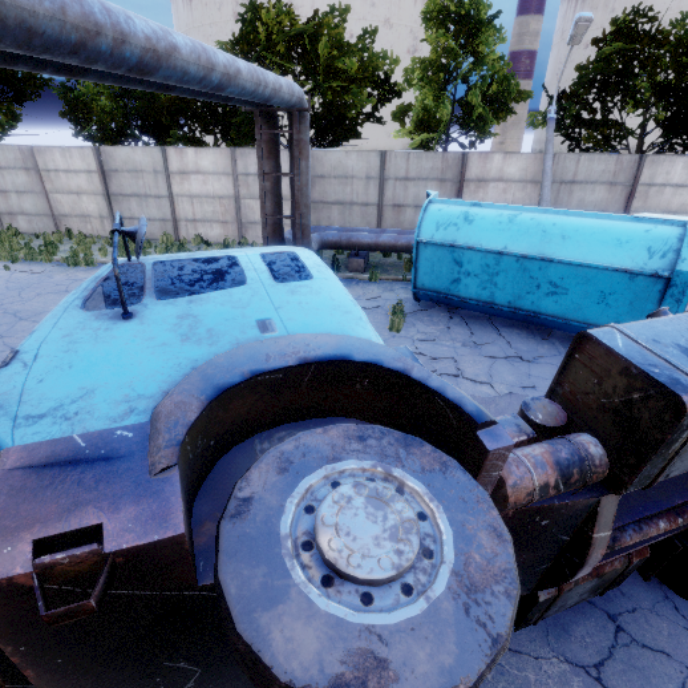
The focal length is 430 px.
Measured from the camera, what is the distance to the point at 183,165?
16997mm

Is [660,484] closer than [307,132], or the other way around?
[660,484]

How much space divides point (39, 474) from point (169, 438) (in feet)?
1.79

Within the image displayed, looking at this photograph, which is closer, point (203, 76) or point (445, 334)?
point (203, 76)

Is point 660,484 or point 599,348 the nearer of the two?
point 599,348

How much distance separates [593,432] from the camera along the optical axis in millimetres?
3020

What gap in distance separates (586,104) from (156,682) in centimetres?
2191

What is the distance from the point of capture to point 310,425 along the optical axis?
2796 millimetres

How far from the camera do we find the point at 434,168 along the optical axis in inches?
616

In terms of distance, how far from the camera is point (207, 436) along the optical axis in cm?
229

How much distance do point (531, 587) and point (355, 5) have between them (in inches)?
3275

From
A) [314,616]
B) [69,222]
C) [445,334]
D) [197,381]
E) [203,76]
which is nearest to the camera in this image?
[314,616]

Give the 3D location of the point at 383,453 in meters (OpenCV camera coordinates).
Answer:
(0.20, 0.56, 2.17)

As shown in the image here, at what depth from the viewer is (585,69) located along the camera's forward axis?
57.1ft

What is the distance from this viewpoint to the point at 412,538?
5.77 ft

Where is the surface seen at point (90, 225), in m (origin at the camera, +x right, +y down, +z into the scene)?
(-11.26, -5.24, 18.64)

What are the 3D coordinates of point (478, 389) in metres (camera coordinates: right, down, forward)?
(2.53, 0.88, 8.07)

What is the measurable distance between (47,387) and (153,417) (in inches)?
25.9

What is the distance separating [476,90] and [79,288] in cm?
2203

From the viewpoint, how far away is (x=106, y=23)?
382cm

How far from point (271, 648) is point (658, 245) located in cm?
972

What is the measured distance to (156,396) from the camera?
2.24 meters

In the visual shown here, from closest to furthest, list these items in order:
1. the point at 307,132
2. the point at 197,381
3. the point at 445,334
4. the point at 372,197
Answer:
the point at 197,381 → the point at 445,334 → the point at 307,132 → the point at 372,197
